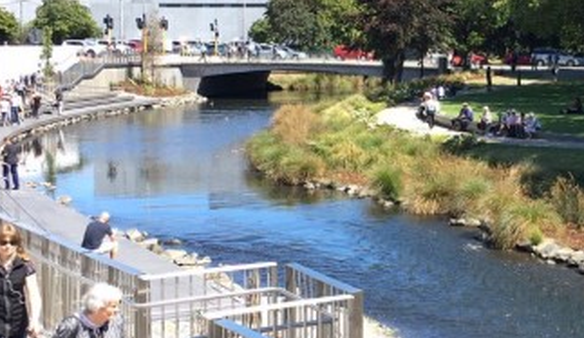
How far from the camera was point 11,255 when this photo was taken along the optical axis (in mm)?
9145

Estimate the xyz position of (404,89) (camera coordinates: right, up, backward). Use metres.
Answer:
(6.38, 4.54, -62.67)

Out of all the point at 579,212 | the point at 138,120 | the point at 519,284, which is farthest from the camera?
the point at 138,120

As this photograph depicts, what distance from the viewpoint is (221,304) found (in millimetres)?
11490

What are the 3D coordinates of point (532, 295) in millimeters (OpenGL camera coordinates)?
(4829, -2547, -21848)

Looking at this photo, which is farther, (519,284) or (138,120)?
(138,120)

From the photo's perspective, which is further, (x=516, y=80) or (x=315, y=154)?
(x=516, y=80)

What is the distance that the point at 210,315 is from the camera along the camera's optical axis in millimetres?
8557

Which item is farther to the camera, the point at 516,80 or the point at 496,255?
the point at 516,80

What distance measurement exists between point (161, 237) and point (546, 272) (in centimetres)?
995

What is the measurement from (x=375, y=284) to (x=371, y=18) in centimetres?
4678

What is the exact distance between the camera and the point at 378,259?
25.4m

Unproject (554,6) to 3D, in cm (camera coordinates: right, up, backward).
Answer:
(1261, 786, -5243)

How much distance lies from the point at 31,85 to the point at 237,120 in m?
12.1

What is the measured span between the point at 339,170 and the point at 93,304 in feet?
101

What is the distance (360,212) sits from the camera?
106 feet

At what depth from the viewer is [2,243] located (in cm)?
911

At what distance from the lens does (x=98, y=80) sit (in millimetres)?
81701

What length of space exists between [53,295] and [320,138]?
30971mm

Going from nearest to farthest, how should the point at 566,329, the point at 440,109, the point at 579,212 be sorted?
the point at 566,329 < the point at 579,212 < the point at 440,109

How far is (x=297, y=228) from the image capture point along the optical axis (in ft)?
97.1

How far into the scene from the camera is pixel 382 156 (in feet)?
124

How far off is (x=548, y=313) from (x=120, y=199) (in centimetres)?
1789
